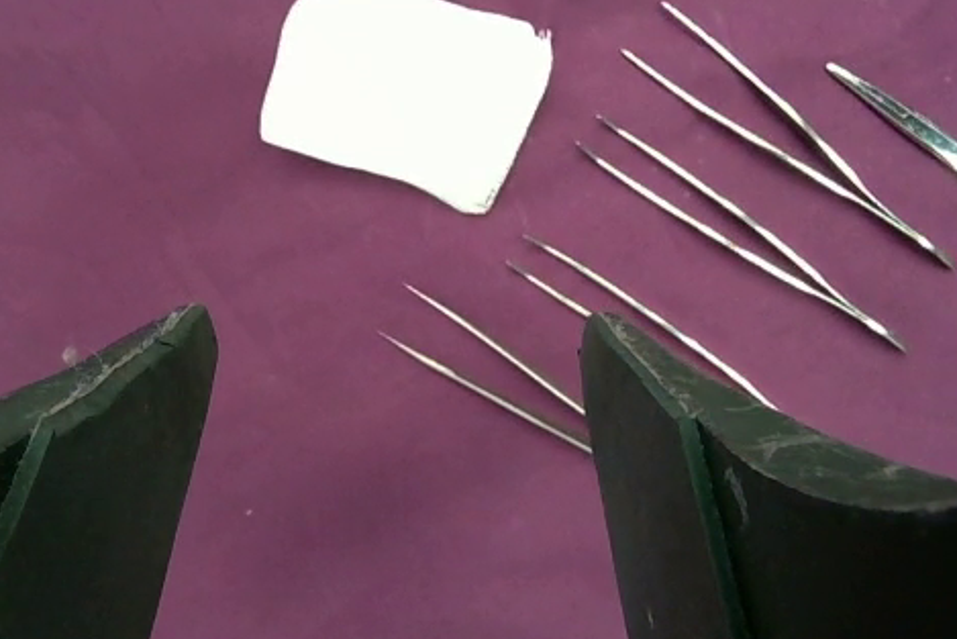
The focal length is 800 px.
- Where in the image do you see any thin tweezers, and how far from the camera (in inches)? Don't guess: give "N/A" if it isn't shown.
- (492, 397), 8.9in
